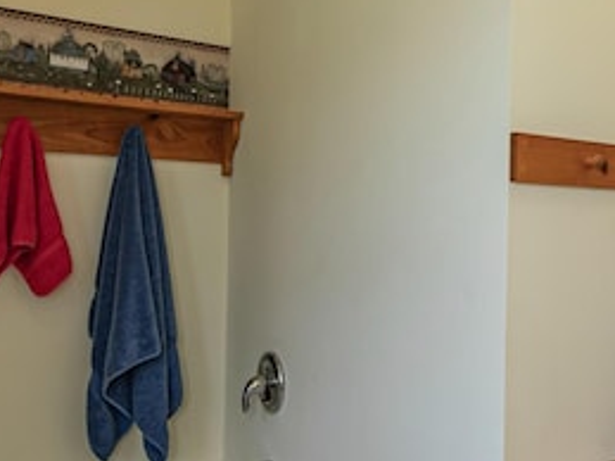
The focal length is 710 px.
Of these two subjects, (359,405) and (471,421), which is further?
(359,405)

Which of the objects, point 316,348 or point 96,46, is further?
point 96,46

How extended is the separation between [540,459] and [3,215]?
1.65 m

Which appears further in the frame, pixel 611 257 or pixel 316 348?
pixel 316 348

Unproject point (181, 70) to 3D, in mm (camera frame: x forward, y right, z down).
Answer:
(2577, -380, -509)

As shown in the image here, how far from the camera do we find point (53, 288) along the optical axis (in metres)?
2.31

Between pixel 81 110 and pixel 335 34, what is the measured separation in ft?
3.03

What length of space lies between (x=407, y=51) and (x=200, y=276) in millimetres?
1283

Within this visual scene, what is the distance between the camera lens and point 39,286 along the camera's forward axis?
228cm

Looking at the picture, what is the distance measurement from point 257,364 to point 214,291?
39 centimetres

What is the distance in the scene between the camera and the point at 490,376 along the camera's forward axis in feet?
4.08

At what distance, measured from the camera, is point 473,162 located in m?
1.32

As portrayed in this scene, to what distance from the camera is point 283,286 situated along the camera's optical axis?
2.13 m

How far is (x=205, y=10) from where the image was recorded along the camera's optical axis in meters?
2.63

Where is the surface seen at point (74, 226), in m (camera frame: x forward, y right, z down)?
(2.43, -0.69, 0.01)

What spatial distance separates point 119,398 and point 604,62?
1.68 metres

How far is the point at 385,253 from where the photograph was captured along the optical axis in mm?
1598

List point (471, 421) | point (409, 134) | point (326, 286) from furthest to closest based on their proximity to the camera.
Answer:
point (326, 286) → point (409, 134) → point (471, 421)

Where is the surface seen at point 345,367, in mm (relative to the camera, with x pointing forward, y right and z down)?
(1752, 98, 338)

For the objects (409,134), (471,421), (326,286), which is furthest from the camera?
(326,286)

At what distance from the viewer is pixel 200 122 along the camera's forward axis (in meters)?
2.58

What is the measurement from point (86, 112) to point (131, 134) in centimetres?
16

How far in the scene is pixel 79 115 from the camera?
243cm
